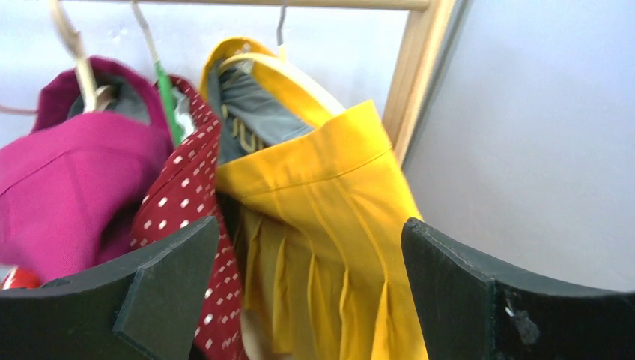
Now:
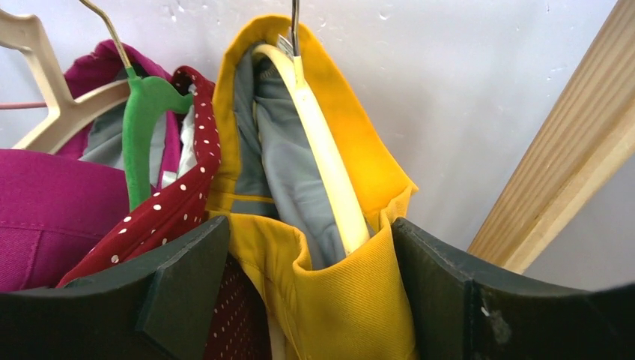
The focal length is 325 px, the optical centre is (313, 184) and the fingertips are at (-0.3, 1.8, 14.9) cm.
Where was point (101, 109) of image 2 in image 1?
[103, 104]
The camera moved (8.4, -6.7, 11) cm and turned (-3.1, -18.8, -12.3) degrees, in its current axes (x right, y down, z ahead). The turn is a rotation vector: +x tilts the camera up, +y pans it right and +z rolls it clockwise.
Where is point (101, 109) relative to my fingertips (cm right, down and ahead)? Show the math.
Match in image 1: (103, 104)
Lens distortion: small
Corrected for the turn = (103, 104) rotated by (3.1, 18.8, 12.3) degrees = (249, 69)
Parallax in x = 249 - 101 = 148 px
Pixels from centre = 249 - 313 = -64 px
Depth = (focal length * move right - pixels from centre * move ahead) / parallax = (325 * 8.4 - (-64) * 11) / 148 = (2730 - (-704)) / 148 = 3434 / 148 = 23.2 cm
Right of the camera: about -15.3 cm
Down from the camera: about -5.4 cm
Offset = (right, down, depth) - fingertips = (-15.3, -5.4, 23.2) - (-0.3, 1.8, 14.9) = (-15.0, -7.2, 8.3) cm
If I closed now, would that point be between the fingertips? no
